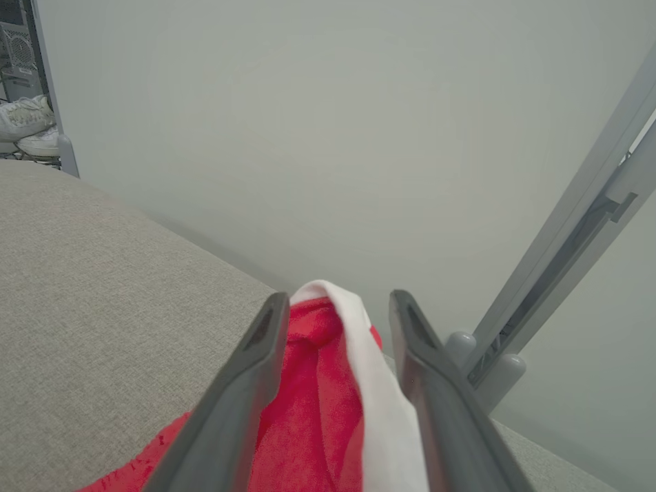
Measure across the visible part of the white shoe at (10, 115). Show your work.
Real size ≈ 9.9 cm
Edge pixels: (7, 103), (18, 139)
Size in pixels = √((18 − 7)² + (139 − 103)²) = 38 px
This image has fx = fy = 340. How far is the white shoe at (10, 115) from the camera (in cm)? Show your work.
Distance from the camera = focal length × real size / size in pixels = 340 × 9.9 / 38 = 88.6 cm
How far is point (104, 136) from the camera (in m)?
0.726
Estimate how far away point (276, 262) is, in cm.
64.6
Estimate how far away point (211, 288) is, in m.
0.287
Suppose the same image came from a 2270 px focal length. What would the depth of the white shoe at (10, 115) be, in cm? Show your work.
Distance from the camera = focal length × real size / size in pixels = 2270 × 9.9 / 38 = 591.4 cm
